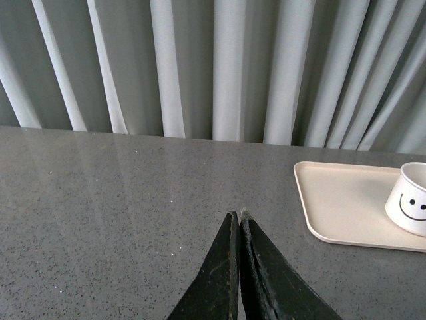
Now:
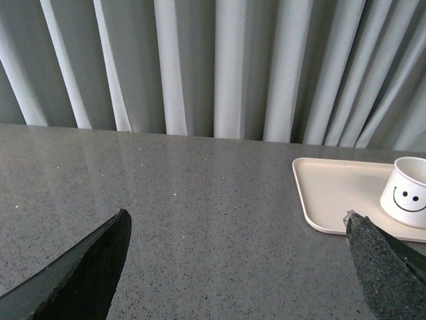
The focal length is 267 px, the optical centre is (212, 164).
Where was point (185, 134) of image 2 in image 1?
[183, 136]
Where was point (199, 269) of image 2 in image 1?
hidden
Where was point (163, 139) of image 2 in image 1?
[160, 142]
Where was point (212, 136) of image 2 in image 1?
[210, 138]
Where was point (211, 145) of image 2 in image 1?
[209, 147]
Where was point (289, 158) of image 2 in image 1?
[290, 161]
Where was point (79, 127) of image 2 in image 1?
[74, 129]
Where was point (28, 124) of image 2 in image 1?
[21, 126]
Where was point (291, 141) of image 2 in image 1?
[292, 144]
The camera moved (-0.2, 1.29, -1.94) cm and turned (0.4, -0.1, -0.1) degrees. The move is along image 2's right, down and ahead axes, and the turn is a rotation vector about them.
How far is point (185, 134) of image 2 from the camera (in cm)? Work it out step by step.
Match in image 1: (183, 136)
Lens distortion: small
With the camera's turn undone = (183, 136) rotated by (-0.4, 0.1, 0.1) degrees = (184, 138)
Shift in y = 138 - 134 = 4 px, too small to triangulate
Depth ≈ 70.6 cm
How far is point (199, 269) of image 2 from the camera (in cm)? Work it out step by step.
Match in image 1: hidden, so can't triangulate
Depth ≈ 35.6 cm
